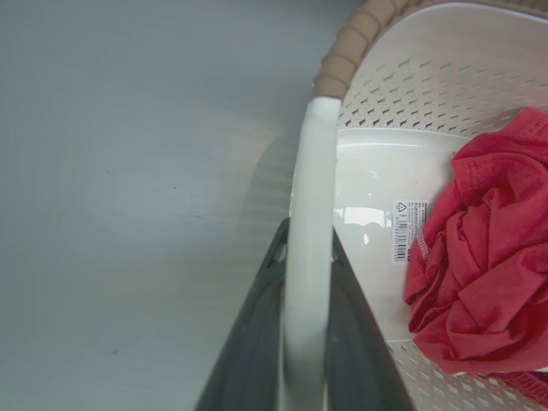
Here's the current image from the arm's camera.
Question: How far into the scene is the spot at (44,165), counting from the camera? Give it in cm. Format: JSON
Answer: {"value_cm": 20.9}

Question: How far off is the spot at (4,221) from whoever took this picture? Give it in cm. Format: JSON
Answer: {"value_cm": 20.6}

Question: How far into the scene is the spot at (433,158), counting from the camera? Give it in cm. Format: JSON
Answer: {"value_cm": 21.2}

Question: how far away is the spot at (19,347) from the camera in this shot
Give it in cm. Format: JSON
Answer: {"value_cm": 20.8}

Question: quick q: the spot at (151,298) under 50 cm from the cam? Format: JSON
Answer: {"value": true}

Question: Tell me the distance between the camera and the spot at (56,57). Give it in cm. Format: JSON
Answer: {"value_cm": 20.6}

